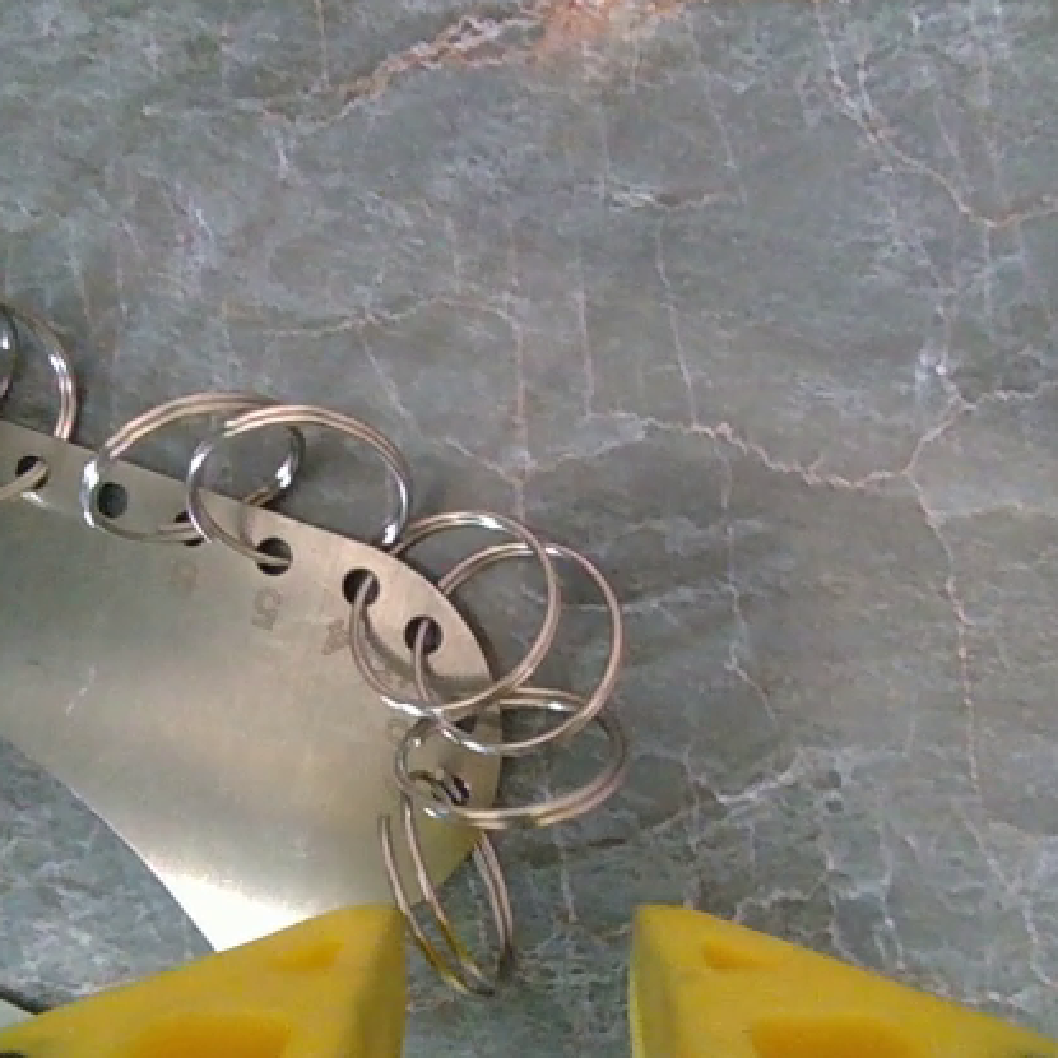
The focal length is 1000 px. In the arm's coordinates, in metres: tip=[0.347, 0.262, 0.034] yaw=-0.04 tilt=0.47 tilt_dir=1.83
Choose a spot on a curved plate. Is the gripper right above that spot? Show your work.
Curved plate: at (177, 679)
Spot straight below the gripper: (542, 897)
Gap right in the image ≈ -0.041 m
Gap up in the image ≈ 0.023 m
Image right, in the arm's axes = (cos(yaw), sin(yaw)) = (cos(-0.04), sin(-0.04)) = (0.999, -0.040)
Image up, in the arm's axes = (-sin(yaw), cos(yaw)) = (0.040, 0.999)
Move = gap right * image right + gap up * image up = -0.041 * (0.999, -0.040) + 0.023 * (0.040, 0.999) = (-0.040, 0.025) m
Goal = tip + move = (0.347, 0.262) + (-0.040, 0.025) = (0.307, 0.287) m
Length of the move = sqrt((-0.040)^2 + 0.025^2) = 0.047 m
Lined up (within 0.02 m)? 0.047 >= 0.02, so no
